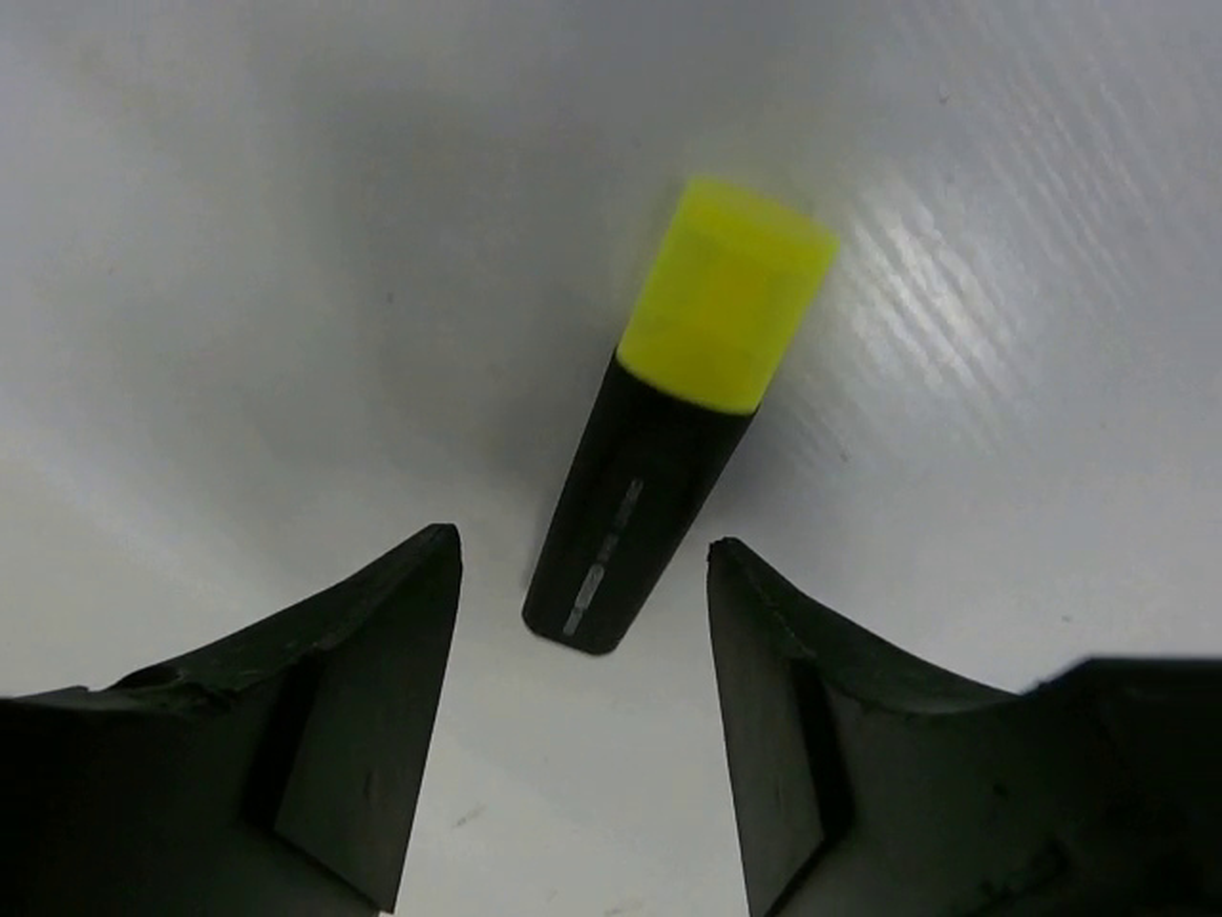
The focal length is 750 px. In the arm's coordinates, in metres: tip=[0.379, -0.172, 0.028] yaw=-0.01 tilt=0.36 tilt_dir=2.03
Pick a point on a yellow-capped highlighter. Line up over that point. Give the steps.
Yellow-capped highlighter: pixel (659, 461)
Spot straight below the gripper: (582, 544)
Gap right in the picture ≈ 0.015 m
Gap up in the picture ≈ 0.022 m
Picture right, in the arm's axes = (cos(yaw), sin(yaw)) = (cos(-0.01), sin(-0.01)) = (1.000, -0.010)
Picture up, in the arm's axes = (-sin(yaw), cos(yaw)) = (0.010, 1.000)
Move = gap right * picture right + gap up * picture up = 0.015 * (1.000, -0.010) + 0.022 * (0.010, 1.000) = (0.015, 0.022) m
New position = tip + move = (0.379, -0.172) + (0.015, 0.022) = (0.394, -0.150) m
Length of the move = sqrt(0.015^2 + 0.022^2) = 0.027 m
Lined up to begin with (within 0.02 m)? 0.027 >= 0.02, so no
